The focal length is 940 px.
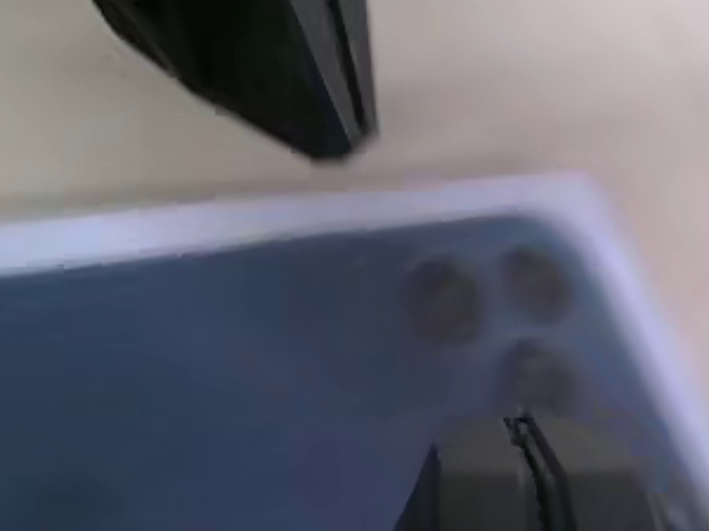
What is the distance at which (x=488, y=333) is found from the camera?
0.182m

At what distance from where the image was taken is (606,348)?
0.642ft

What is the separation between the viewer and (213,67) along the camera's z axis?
13.0 centimetres

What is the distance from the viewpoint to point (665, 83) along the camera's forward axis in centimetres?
26.3

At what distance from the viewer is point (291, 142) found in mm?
130

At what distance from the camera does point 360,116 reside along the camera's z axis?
129mm

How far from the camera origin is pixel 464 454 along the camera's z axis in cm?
7.8

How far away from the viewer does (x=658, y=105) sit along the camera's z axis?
0.839 ft
